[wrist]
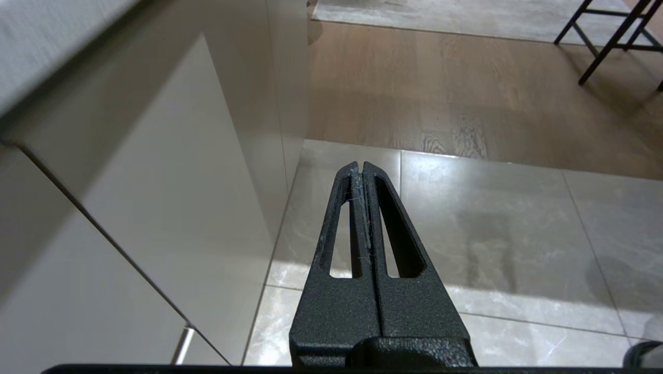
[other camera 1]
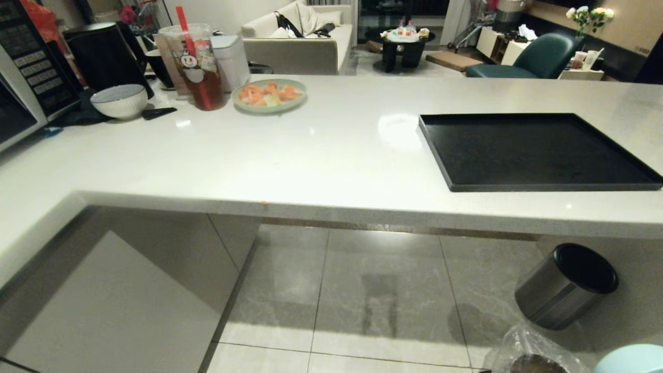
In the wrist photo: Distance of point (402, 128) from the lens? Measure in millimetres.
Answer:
Seen from the camera, point (402, 128) lies at a depth of 1427 millimetres.
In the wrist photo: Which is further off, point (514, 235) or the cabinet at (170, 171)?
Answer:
When point (514, 235) and the cabinet at (170, 171) are compared by camera distance, the farther is point (514, 235).
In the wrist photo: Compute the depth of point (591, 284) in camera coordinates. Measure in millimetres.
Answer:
The z-distance from the camera to point (591, 284) is 982 millimetres.
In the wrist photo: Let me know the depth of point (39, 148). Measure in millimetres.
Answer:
Point (39, 148) is at a depth of 203 millimetres.
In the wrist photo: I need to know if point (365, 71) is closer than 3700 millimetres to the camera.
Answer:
Yep.
